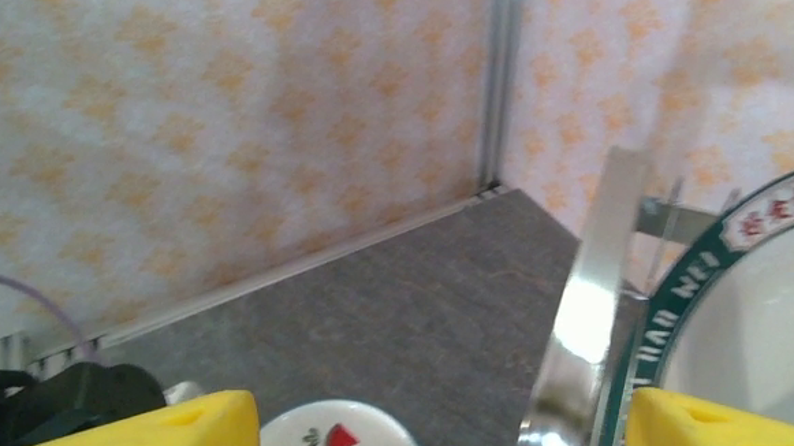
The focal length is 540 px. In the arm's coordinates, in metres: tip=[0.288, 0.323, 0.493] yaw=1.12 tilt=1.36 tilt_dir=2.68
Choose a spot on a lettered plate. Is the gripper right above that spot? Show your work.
Lettered plate: at (778, 341)
Where the gripper would land: below the image
Error right in the image: about 0.140 m
Error up in the image: about 0.085 m
Image right, in the arm's axes = (cos(yaw), sin(yaw)) = (cos(1.12), sin(1.12)) = (0.436, 0.900)
Image up, in the arm's axes = (-sin(yaw), cos(yaw)) = (-0.900, 0.436)
Move = error right * image right + error up * image up = 0.140 * (0.436, 0.900) + 0.085 * (-0.900, 0.436) = (-0.015, 0.163) m
New position = tip + move = (0.288, 0.323) + (-0.015, 0.163) = (0.273, 0.486) m
Length of the move = sqrt((-0.015)^2 + 0.163^2) = 0.164 m
Lined up (within 0.02 m)? 0.164 >= 0.02, so no
